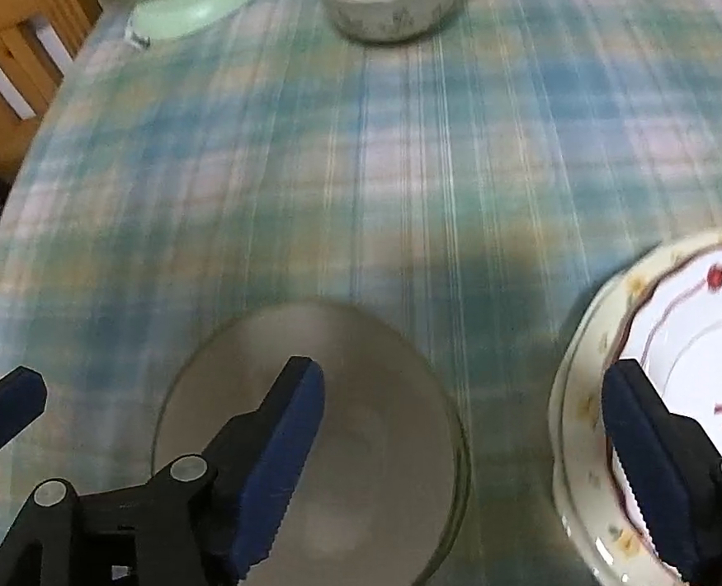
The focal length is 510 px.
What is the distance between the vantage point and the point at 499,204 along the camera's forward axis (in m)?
0.299

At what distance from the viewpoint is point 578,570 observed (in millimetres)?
208

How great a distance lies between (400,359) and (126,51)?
47.9 cm

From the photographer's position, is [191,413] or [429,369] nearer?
[429,369]

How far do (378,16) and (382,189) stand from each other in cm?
12.8

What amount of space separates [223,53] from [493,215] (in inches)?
11.69

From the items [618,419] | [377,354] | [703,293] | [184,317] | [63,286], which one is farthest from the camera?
[63,286]

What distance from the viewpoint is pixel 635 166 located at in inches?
11.42

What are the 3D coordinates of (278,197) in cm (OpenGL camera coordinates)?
(-5.6, 6.2, -33.4)

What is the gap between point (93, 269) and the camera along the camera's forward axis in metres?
0.343

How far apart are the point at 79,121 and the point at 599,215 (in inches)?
18.23

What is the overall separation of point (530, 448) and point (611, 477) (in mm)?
58

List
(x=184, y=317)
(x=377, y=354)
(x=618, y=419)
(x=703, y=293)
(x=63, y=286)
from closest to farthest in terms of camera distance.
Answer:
(x=618, y=419), (x=377, y=354), (x=703, y=293), (x=184, y=317), (x=63, y=286)

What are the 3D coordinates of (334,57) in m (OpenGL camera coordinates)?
(-0.027, 0.190, -0.384)

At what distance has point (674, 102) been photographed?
0.305 meters

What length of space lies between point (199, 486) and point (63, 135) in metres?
0.468

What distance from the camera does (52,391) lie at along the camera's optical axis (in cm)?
30.9

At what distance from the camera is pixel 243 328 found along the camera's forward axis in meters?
0.206

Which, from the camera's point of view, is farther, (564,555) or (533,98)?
(533,98)

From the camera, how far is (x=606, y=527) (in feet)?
0.587

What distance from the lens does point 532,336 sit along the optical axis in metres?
0.263

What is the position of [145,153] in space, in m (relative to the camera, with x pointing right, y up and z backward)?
(-0.181, 0.107, -0.382)

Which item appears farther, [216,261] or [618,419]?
[216,261]
